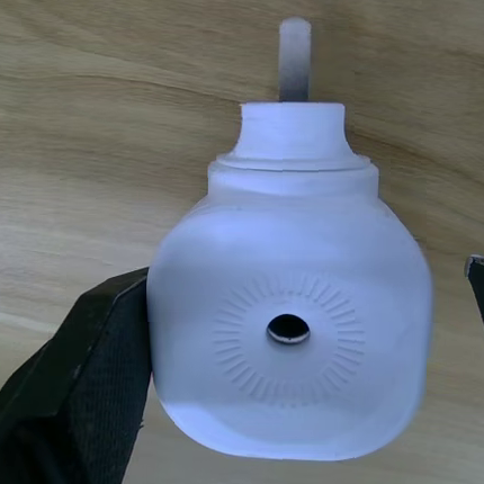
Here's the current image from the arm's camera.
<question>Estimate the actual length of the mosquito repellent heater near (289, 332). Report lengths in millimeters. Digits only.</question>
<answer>89</answer>
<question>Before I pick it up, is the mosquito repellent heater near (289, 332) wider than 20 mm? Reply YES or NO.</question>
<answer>YES</answer>
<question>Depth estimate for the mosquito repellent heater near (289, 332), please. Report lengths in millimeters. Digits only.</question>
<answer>86</answer>
